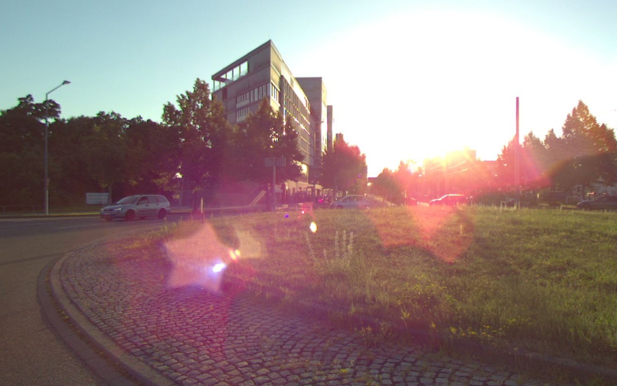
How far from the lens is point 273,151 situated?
188 ft

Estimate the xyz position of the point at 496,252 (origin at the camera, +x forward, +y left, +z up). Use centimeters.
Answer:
(882, -355, -109)

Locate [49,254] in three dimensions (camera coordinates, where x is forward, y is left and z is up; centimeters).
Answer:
(1218, 640, -147)

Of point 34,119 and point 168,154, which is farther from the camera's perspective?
point 34,119

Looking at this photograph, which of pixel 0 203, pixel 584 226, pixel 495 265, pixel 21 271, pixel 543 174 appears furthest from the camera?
pixel 543 174

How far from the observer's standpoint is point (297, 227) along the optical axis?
1559 cm

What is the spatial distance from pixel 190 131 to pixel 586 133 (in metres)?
57.3

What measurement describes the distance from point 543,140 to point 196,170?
59.0 meters

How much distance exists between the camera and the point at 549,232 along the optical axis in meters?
12.0

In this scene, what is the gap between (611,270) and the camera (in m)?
6.51

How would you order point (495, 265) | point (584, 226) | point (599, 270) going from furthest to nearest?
point (584, 226), point (495, 265), point (599, 270)

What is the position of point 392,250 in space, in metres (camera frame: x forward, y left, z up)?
(9.47, -1.70, -1.11)

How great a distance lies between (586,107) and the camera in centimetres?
6629

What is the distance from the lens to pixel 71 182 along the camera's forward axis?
237 ft

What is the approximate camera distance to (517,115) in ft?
117

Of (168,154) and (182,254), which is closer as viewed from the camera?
(182,254)

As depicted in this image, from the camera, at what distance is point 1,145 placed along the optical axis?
60176mm

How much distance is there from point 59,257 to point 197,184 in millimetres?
39129

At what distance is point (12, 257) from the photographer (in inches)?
458

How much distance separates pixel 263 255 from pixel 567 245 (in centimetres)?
627

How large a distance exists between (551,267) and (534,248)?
6.68 feet

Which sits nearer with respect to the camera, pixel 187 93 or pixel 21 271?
pixel 21 271

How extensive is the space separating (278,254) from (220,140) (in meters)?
38.6
